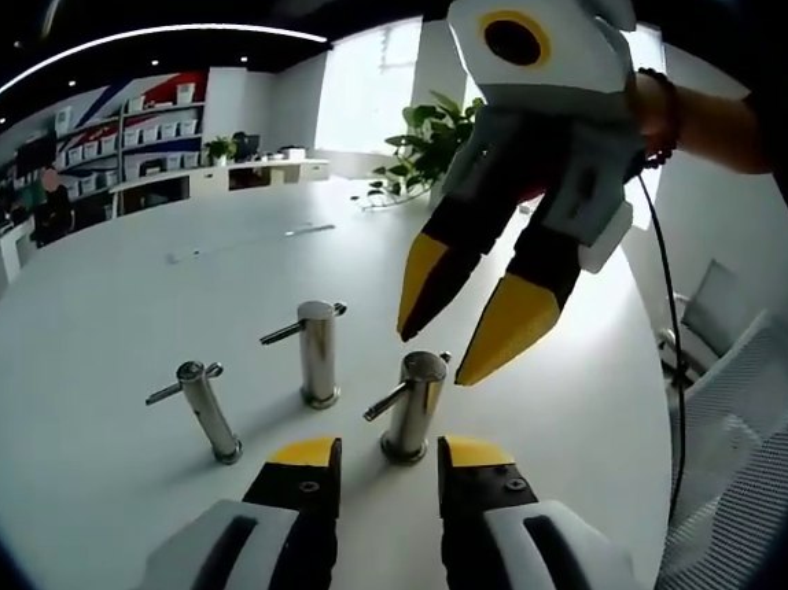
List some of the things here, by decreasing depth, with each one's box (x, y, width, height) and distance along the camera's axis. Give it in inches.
1. white storage bin: [183, 151, 17, 18]; 136.2 in
2. white storage bin: [180, 119, 18, 17]; 123.4 in
3. white storage bin: [161, 121, 17, 19]; 114.6 in
4. green potted plant: [205, 136, 31, 30]; 93.9 in
5. green potted plant: [368, 92, 117, 108]; 27.1 in

